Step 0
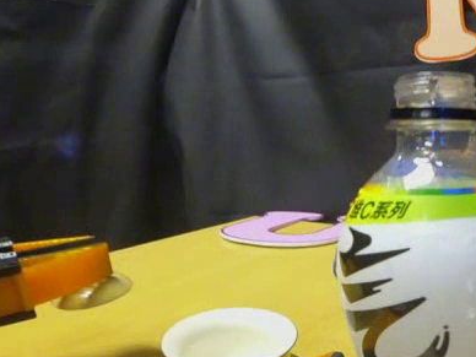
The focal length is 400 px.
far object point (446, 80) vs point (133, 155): point (133, 155)
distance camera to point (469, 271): 8.5 cm
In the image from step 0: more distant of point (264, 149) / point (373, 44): point (264, 149)
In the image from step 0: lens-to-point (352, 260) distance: 10.7 cm
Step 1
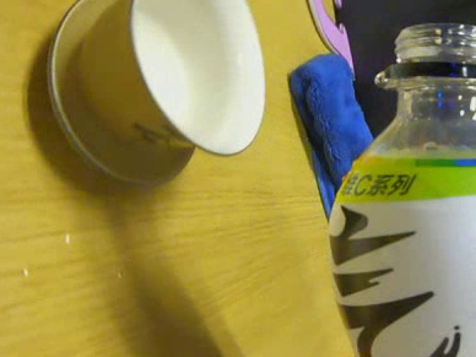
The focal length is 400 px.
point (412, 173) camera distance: 7.9 cm
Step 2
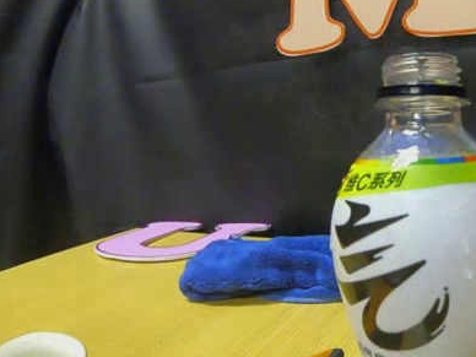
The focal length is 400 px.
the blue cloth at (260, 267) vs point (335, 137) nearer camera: the blue cloth at (260, 267)
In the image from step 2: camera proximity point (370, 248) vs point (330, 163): point (370, 248)
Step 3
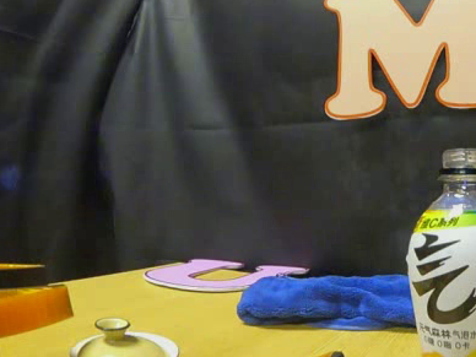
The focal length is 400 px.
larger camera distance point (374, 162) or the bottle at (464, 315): point (374, 162)
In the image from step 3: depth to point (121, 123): 122.2 cm
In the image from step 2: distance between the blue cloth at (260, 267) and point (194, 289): 8.9 cm
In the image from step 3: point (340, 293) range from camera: 49.4 cm
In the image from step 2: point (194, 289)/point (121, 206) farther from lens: point (121, 206)
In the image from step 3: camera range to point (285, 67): 83.2 cm
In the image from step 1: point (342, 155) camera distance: 44.4 cm
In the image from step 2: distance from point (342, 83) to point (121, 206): 69.6 cm
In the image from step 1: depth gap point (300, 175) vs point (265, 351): 15.2 cm
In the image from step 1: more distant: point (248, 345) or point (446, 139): point (248, 345)
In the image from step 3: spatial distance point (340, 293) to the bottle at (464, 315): 34.7 cm
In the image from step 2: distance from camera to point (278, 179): 78.2 cm
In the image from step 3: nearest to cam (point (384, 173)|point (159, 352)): point (159, 352)
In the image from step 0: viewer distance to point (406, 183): 10.2 cm
